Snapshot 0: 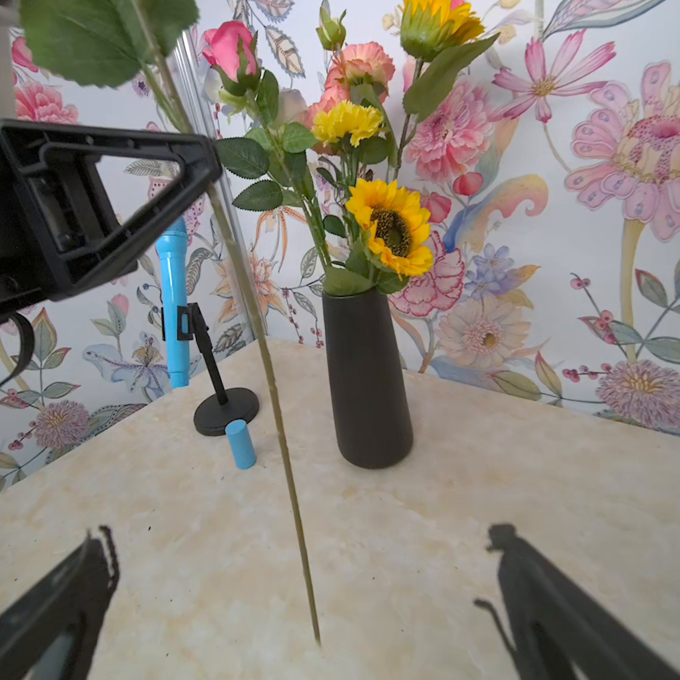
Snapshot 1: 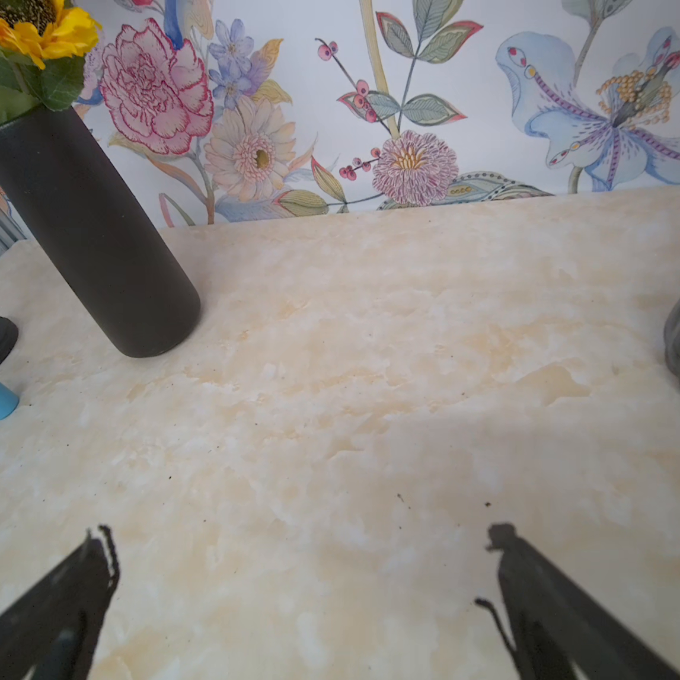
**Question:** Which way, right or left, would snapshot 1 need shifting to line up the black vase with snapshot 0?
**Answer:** right

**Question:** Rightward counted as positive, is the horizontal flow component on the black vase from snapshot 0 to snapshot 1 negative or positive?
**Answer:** negative

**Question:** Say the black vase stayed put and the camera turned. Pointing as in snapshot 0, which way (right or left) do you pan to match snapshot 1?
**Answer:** right

